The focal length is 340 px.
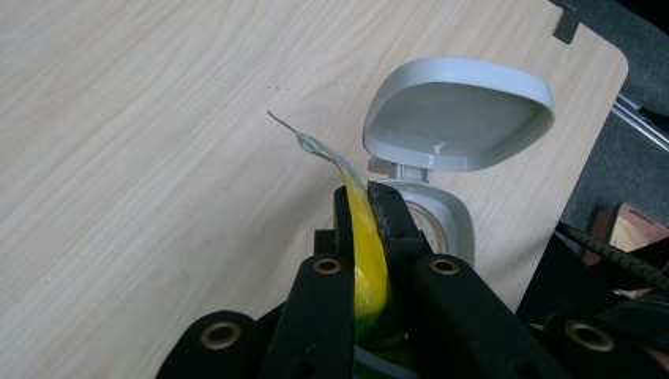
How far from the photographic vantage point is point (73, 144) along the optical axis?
0.883ft

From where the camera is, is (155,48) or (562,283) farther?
(562,283)

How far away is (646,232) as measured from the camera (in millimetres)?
945

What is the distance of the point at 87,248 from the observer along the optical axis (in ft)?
0.83

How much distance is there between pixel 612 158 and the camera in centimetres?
106.4

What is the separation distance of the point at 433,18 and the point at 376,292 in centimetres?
35.0

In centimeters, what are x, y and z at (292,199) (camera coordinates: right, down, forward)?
(-3.5, 0.9, 28.4)

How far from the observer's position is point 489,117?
5.96 inches

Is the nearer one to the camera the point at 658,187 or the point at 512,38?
the point at 512,38

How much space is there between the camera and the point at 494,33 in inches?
14.07

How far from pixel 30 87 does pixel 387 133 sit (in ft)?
0.97

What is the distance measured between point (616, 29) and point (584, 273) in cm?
123.3

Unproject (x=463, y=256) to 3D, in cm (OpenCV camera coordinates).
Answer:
(7.3, 3.8, 19.5)

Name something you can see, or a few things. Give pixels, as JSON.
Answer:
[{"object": "thin yellow film", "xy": [368, 261]}]

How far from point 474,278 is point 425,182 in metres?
0.13

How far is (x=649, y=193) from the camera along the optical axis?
41.37 inches

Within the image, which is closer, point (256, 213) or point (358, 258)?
point (358, 258)

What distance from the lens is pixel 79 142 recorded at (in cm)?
27.0
